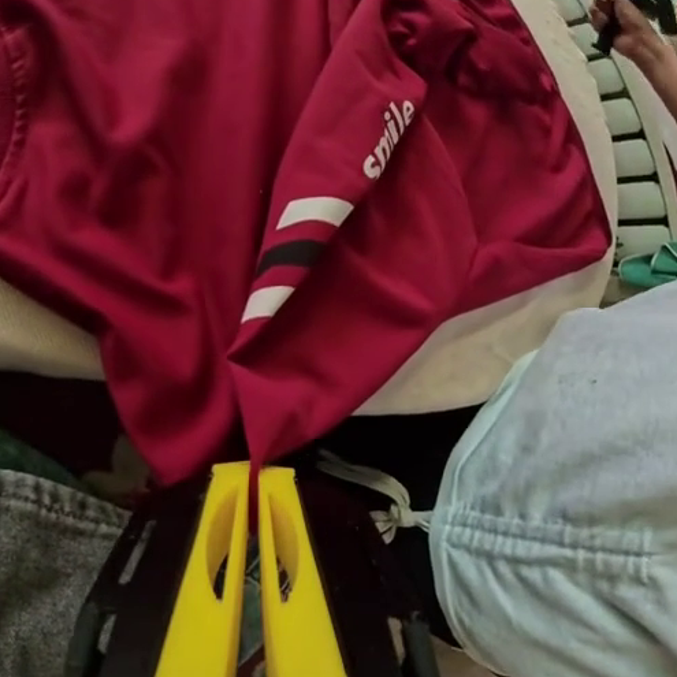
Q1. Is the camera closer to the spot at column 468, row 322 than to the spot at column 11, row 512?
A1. No.

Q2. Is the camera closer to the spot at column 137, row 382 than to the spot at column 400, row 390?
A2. Yes.

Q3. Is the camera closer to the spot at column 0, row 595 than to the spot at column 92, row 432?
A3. Yes.

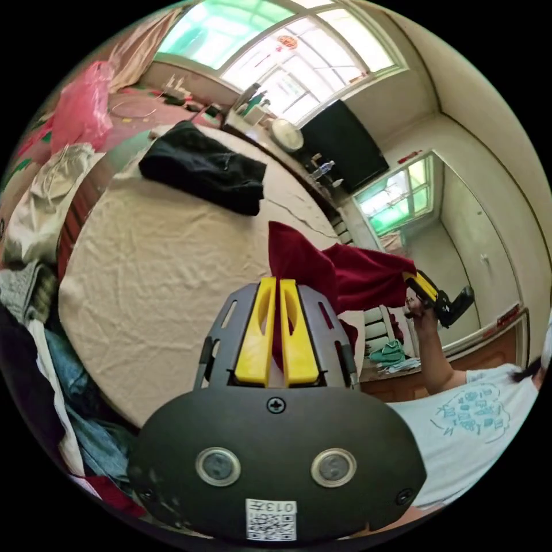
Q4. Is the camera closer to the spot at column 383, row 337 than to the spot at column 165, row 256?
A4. No.

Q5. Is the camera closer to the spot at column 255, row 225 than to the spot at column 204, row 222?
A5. No.

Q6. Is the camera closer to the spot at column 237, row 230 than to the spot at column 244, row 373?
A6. No.

